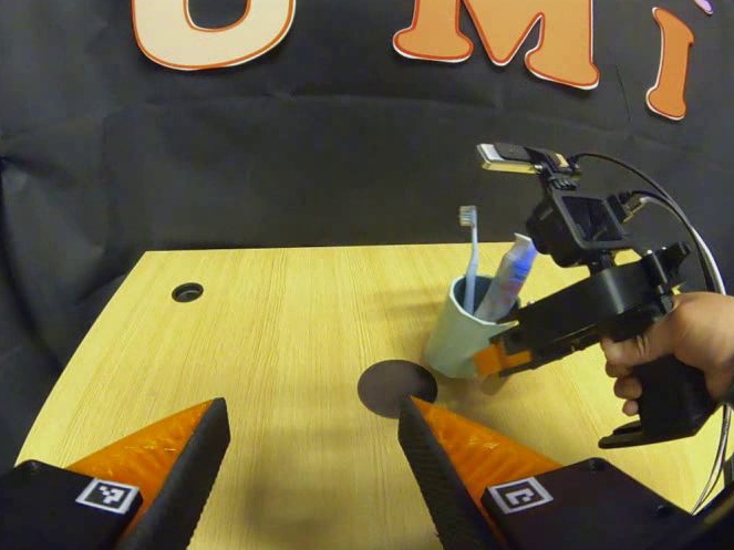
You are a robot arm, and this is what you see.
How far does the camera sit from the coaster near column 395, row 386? about 0.378 metres
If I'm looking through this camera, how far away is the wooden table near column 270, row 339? about 0.422 metres
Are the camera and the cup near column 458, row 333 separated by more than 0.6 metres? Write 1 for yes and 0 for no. 0
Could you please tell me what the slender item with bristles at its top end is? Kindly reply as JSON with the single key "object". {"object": "toothbrush"}
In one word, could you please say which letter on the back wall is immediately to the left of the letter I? M
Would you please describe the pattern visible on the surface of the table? Light wood grain
